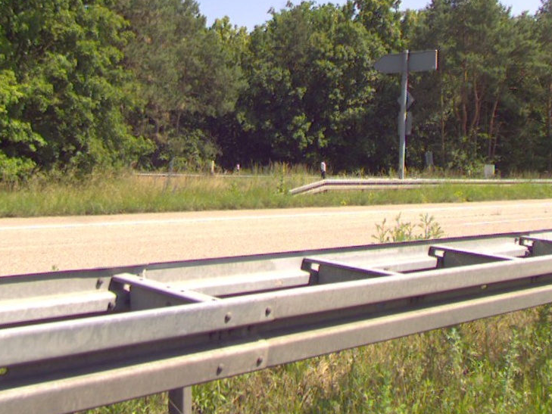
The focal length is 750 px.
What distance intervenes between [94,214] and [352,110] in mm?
42901

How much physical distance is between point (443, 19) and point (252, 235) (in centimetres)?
4526

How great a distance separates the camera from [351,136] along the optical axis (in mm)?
59724

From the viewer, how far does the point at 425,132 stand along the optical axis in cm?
6343

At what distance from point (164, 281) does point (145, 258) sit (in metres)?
1.73

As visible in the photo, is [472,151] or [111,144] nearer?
[111,144]

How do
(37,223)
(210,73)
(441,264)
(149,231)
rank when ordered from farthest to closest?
(210,73)
(37,223)
(149,231)
(441,264)

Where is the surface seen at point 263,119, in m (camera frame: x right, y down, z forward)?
(-1.11, -6.45, 57.78)

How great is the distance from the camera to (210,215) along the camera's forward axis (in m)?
16.7

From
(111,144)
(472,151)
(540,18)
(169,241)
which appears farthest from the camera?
(540,18)

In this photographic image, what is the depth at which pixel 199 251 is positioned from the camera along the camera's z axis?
9.44 metres

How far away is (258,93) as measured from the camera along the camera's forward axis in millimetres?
58531

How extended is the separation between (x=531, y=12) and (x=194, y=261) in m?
61.4

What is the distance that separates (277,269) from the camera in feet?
26.2

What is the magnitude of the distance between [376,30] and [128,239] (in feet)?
185

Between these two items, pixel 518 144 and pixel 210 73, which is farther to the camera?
pixel 518 144

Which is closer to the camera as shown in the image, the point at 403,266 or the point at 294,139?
the point at 403,266

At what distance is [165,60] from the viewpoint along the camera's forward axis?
45.7 meters

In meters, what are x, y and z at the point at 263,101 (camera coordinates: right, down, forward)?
(-1.13, -8.01, 58.99)

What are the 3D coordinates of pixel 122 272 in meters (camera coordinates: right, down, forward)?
(-1.53, 0.62, 7.37)

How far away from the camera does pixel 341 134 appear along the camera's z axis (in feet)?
191

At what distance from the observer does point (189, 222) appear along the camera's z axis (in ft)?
47.5

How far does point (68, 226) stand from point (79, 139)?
959 cm
